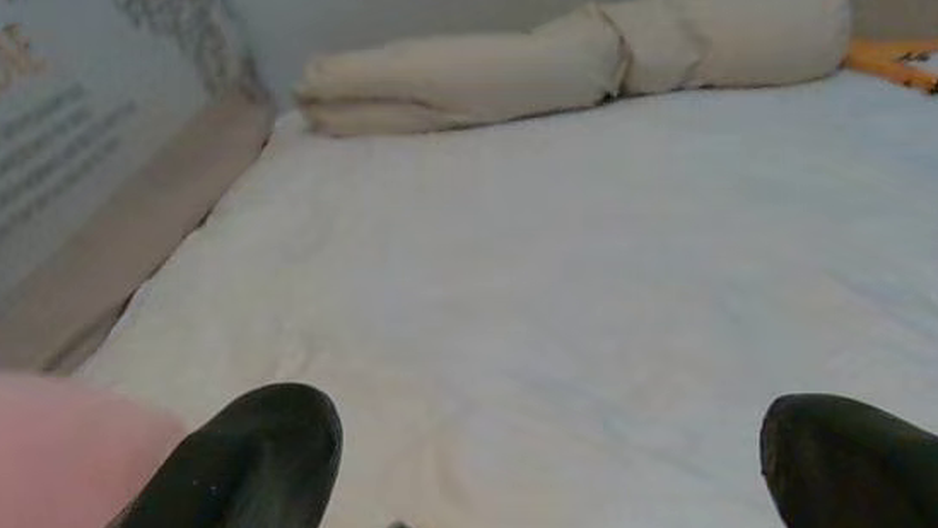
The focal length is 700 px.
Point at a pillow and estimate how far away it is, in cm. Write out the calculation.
Location: (434, 84)
Opposite edges: (302, 111), (623, 49)
Span in pixels = √((623 − 302)² + (111 − 49)²) = 327 px
True span ≈ 49.0 cm
Distance from the camera = focal length × true span / span in pixels = 700 × 49.0 / 327 = 104.9 cm
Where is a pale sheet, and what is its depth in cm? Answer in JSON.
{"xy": [556, 315], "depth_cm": 56.5}
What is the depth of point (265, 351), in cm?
56.5
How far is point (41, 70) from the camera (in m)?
0.672
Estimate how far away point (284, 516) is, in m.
0.082
